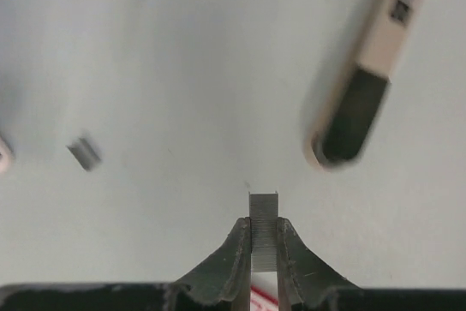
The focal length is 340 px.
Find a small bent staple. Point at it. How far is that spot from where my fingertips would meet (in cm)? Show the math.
Where the fingertips would meet: pixel (265, 226), depth: about 14.9 cm
Small bent staple: pixel (84, 152), depth: about 27.7 cm
Ahead = object depth - fingertip depth = 27.7 - 14.9 = 12.8 cm
Right of the fingertips: about -15.2 cm
Down from the fingertips: about -4.7 cm
Straight-line distance = sqrt(ahead^2 + right^2 + down^2) = sqrt(12.8^2 + (-15.2)^2 + (-4.7)^2) = 20.4 cm
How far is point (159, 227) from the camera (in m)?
0.28
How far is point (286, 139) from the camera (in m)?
0.27
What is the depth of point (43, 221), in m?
0.29
